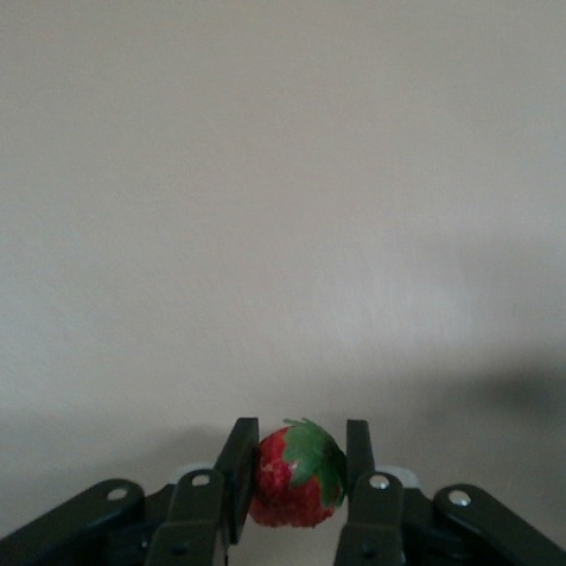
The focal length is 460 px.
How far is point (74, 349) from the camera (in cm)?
19.0
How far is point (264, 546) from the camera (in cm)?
19.2
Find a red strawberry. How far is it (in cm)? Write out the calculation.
Location: (291, 481)
Endpoints: (294, 526), (309, 422)
Apparent size = √((309 - 294)² + (526 - 422)²) = 105 px
Actual size ≈ 3.1 cm
Depth = focal length · actual size / apparent size = 460 · 3.1 / 105 = 13.6 cm
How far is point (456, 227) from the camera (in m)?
0.24
